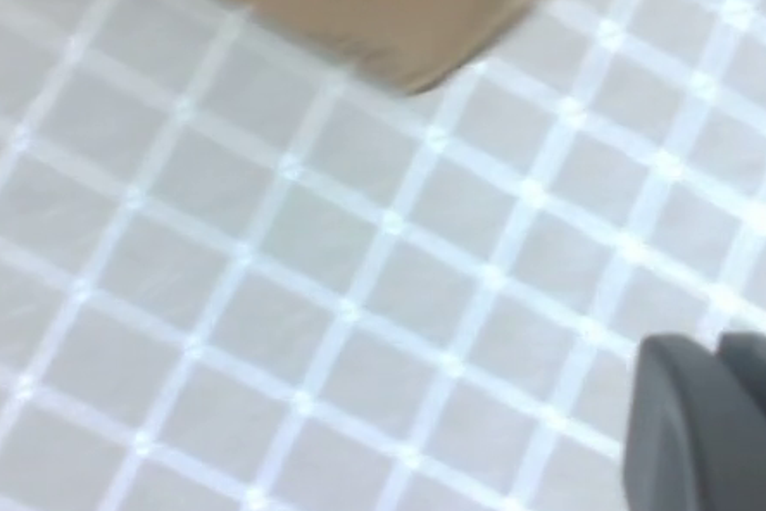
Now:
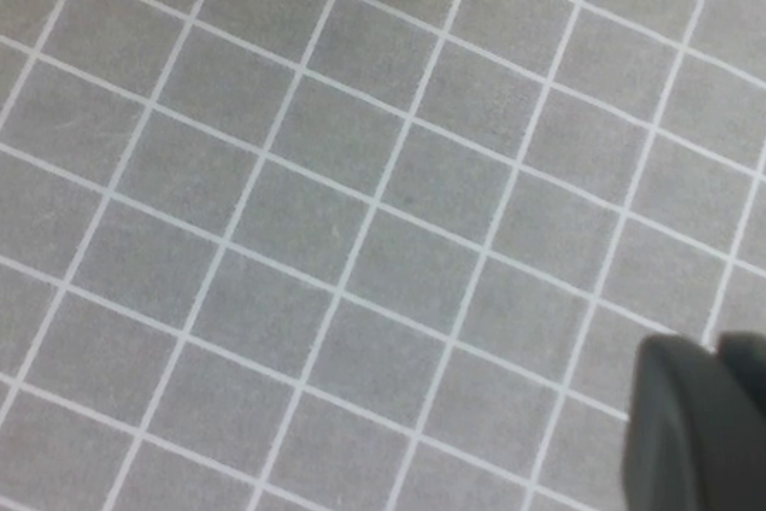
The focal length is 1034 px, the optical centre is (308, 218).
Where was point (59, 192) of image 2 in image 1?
[39, 284]
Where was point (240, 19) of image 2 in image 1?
[233, 113]
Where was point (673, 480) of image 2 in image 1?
on the gripper
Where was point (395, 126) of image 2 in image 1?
[381, 231]
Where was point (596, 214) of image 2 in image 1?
[571, 330]
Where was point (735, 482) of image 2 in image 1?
on the gripper
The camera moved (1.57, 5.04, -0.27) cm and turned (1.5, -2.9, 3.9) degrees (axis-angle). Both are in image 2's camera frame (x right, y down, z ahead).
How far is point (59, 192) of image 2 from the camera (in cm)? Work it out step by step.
Same point in image 1: (39, 284)
Lens distortion: small
With the camera's turn undone = (39, 284) rotated by (-1.5, 2.9, -3.9) degrees = (100, 327)
Disparity in y = 327 − 192 = 135 px
Pixels from centre = 327 − 218 = 109 px
Depth = (focal length × move down − pixels from centre × move ahead) / disparity = (1034 × 5.04 − 109 × (-0.27)) / 135 = (5211.36 − (-29.43)) / 135 = 5240.79 / 135 = 38.8 cm
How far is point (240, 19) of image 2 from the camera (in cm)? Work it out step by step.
Same point in image 1: (233, 113)
Lens distortion: small
With the camera's turn undone = (233, 113) rotated by (-1.5, 2.9, -3.9) degrees = (280, 144)
Disparity in y = 144 − 19 = 125 px
Pixels from centre = 144 − 218 = -74 px
Depth = (focal length × move down − pixels from centre × move ahead) / disparity = (1034 × 5.04 − (-74) × (-0.27)) / 125 = (5211.36 − 19.98) / 125 = 5191.38 / 125 = 41.5 cm
